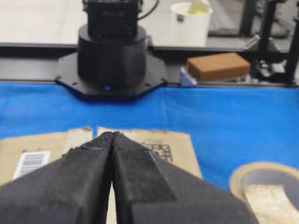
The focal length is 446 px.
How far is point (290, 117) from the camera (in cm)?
71.6
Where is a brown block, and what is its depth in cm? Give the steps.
Location: (219, 66)
Edge pixels: (188, 70), (249, 64)
Size in the image = √((249 - 188)² + (70 - 64)²) = 61 px
True size ≈ 11.2 cm
Distance from the camera = focal length · true size / size in the image = 446 · 11.2 / 61 = 81.9 cm
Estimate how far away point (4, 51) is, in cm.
91.4
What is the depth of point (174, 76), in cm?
82.2
